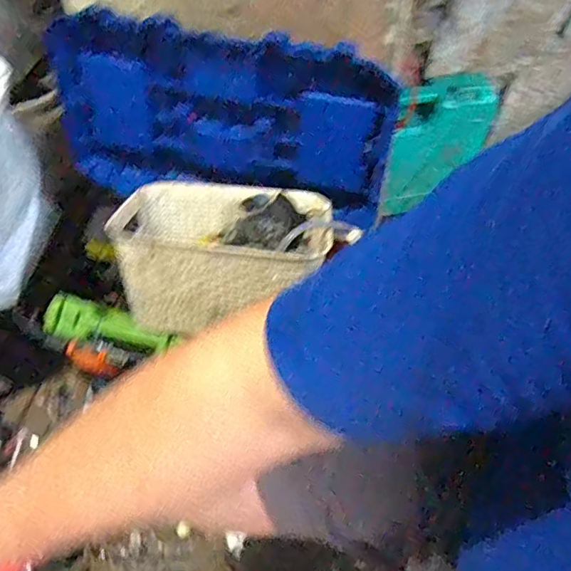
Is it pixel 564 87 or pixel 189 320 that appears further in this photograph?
pixel 564 87

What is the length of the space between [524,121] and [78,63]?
81.4 cm

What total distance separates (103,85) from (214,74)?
173mm

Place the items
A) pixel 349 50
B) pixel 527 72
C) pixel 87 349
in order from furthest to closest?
1. pixel 527 72
2. pixel 87 349
3. pixel 349 50

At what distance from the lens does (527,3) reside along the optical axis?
803mm

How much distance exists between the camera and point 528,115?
3.339ft

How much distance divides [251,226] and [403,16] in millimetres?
334

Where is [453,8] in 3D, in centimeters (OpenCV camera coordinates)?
(25.1, -41.3, 77.9)

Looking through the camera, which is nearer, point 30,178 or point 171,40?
point 171,40

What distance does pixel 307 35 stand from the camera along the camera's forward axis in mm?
676

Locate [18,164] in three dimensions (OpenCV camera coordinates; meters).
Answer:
(-0.378, -0.172, 0.742)

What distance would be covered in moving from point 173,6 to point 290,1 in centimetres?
16.7

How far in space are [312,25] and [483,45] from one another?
356 mm

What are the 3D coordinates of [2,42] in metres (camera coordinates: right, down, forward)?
(-0.411, -0.353, 0.758)

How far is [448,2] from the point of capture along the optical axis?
0.768m

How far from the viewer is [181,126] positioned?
0.775 meters

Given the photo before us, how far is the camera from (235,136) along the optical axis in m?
0.765

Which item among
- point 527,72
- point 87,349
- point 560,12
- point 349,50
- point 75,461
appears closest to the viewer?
point 75,461

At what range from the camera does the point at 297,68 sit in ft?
2.175

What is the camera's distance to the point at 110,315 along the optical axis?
73.0 cm

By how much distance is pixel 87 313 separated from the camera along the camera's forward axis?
2.365 ft

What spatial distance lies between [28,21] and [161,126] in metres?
0.247

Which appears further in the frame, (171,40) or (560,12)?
(560,12)
